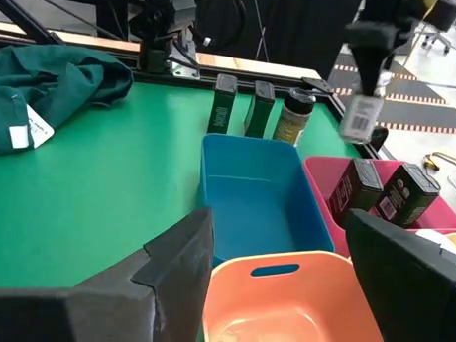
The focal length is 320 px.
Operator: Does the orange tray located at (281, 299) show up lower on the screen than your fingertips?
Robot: Yes.
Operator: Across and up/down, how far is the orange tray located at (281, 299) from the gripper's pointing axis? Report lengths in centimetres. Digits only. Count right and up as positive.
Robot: [1.6, -17.9]
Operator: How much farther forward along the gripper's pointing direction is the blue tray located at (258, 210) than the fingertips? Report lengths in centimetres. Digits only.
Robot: 28.2
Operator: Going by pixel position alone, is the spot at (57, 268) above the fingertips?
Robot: No.
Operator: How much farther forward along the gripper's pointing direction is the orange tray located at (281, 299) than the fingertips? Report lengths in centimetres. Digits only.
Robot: 15.5
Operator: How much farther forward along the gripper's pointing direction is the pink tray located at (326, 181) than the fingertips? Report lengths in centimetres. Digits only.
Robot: 32.5
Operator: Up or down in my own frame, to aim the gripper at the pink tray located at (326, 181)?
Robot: down
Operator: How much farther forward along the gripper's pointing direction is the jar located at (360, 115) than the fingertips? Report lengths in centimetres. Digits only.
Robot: 35.9
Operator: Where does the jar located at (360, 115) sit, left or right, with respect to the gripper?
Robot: right
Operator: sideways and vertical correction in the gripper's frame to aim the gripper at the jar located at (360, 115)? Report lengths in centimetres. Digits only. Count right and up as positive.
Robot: [14.0, -3.8]
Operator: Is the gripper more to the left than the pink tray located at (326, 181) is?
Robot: Yes.
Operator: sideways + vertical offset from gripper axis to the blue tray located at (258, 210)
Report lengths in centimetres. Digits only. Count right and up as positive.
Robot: [-0.6, -14.9]
